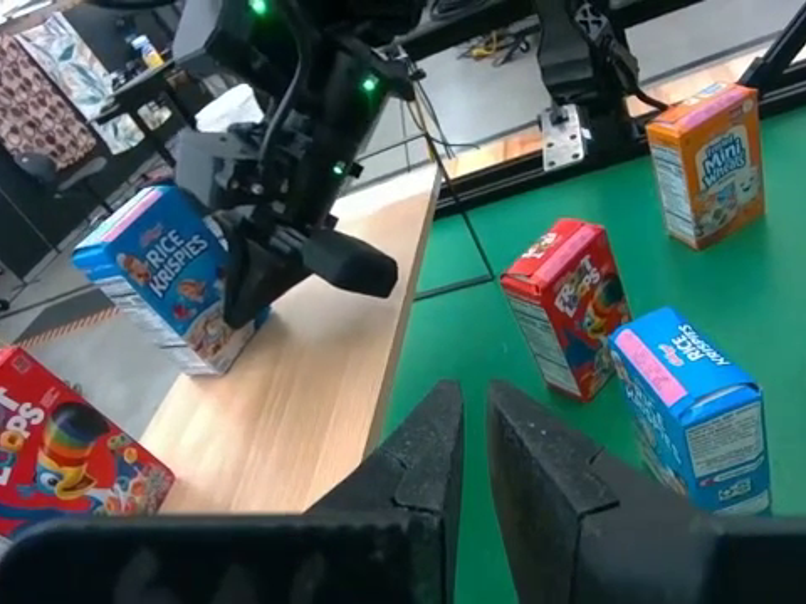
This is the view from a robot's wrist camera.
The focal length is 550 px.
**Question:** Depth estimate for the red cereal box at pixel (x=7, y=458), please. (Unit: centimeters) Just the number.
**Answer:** 25

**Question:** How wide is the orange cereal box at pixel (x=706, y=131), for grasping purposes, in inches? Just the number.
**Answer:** 3

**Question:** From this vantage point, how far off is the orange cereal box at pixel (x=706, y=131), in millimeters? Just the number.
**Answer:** 431

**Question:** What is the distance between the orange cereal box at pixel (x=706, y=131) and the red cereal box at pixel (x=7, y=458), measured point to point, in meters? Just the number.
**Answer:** 0.50

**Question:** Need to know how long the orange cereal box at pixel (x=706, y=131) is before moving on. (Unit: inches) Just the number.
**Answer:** 5

